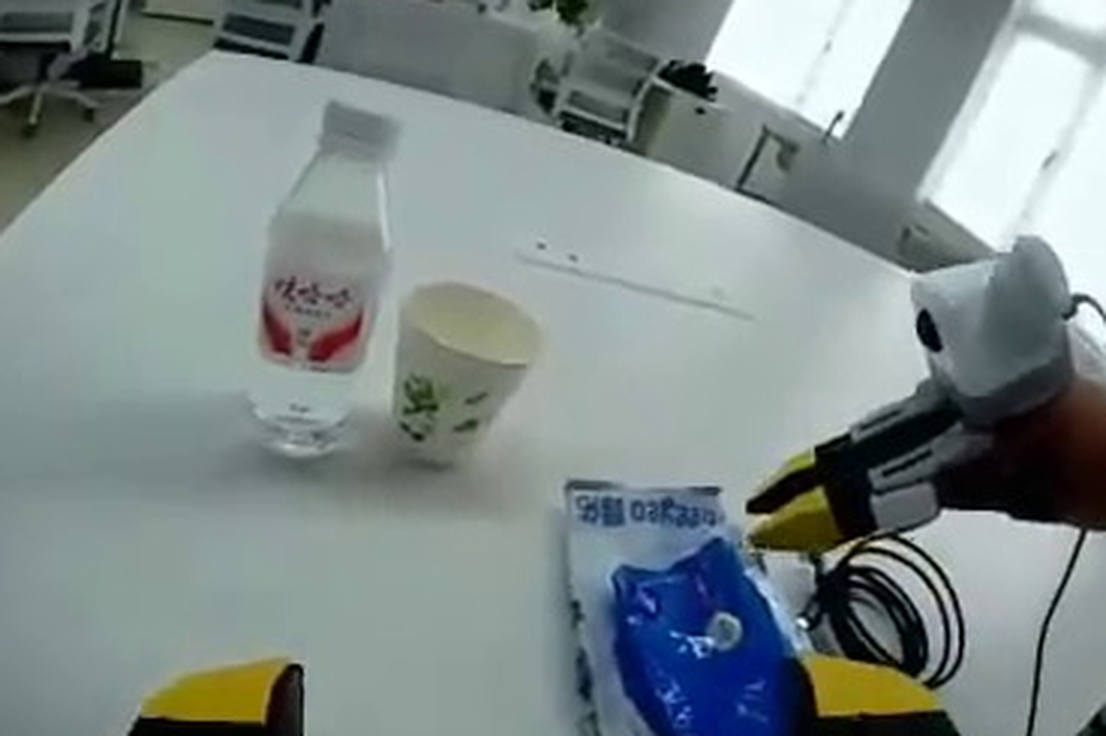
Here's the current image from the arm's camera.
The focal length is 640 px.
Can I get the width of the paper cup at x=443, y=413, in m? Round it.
0.06 meters
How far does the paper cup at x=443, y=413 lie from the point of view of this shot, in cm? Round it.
31 centimeters
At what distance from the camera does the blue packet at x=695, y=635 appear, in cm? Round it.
28 centimeters
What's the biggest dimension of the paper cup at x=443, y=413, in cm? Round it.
9 centimeters
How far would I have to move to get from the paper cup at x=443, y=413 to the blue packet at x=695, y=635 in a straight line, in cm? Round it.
17 centimeters
